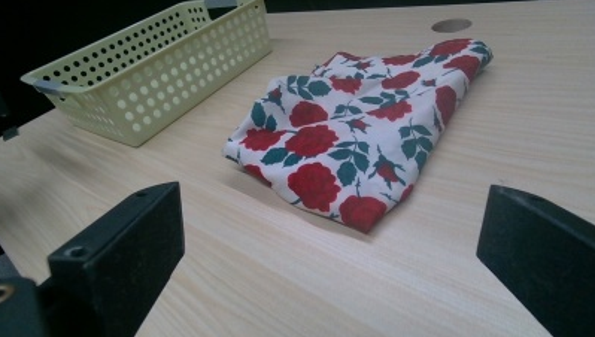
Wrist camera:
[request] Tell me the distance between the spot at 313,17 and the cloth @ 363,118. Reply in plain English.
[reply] approx 44.4 centimetres
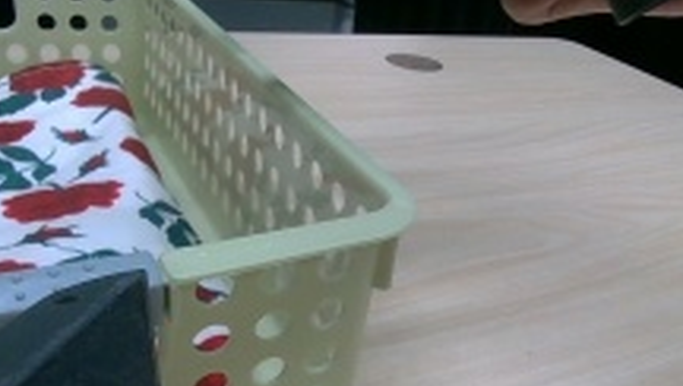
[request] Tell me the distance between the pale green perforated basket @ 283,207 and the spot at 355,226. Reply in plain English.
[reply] approx 8.2 centimetres
